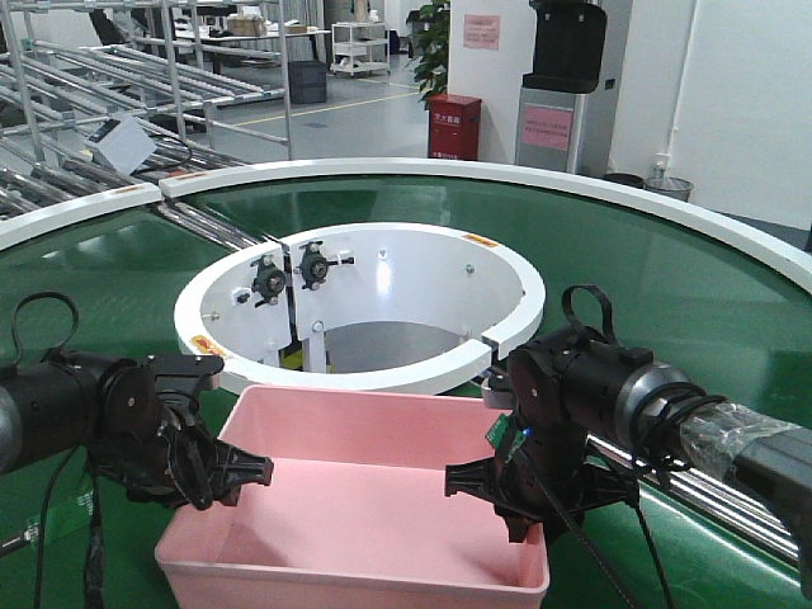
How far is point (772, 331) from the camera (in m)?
1.046
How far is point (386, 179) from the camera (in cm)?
181.5
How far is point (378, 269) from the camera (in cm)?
138.7
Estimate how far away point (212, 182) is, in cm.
168.8
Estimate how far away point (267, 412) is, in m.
0.728
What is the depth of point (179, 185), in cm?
164.8
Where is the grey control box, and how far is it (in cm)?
(123, 137), 195.1 cm
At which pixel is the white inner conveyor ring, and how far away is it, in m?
(341, 308), 1.402 m
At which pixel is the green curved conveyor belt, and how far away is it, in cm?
(699, 301), 113.7 cm
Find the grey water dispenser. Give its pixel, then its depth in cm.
(569, 111), 323.7 cm
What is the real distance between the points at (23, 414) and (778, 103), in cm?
351.1
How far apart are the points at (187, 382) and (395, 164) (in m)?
1.366
